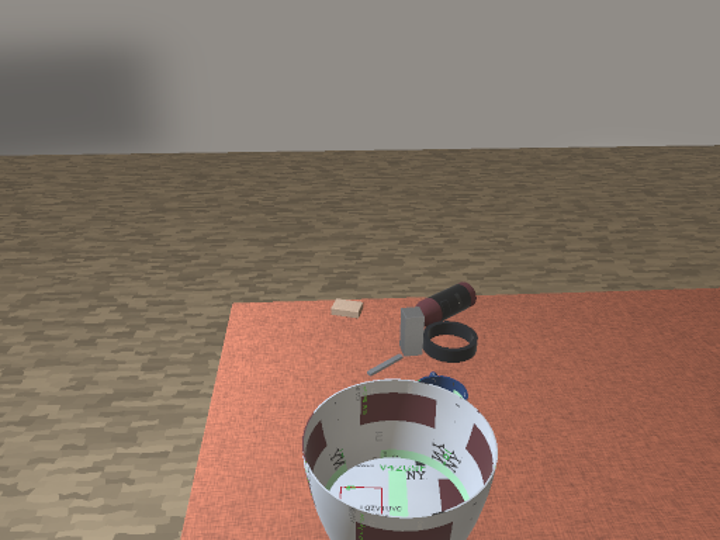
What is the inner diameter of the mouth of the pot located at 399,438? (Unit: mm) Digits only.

213

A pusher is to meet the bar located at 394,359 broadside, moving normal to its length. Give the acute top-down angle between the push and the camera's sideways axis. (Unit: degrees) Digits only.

48

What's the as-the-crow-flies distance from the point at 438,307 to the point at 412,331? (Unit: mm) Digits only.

104

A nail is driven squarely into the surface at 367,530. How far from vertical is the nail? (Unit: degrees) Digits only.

84

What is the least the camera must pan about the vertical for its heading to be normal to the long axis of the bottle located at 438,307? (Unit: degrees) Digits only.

41

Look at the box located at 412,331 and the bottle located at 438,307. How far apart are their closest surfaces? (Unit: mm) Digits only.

18

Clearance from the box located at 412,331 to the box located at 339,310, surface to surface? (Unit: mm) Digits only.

113

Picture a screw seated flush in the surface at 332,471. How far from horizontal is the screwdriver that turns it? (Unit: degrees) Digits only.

17

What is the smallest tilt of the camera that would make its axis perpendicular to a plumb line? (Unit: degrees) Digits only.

27

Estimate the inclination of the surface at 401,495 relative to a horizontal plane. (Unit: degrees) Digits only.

0

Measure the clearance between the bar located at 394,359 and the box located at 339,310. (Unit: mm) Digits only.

136

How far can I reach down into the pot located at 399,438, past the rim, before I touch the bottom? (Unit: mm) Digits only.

112

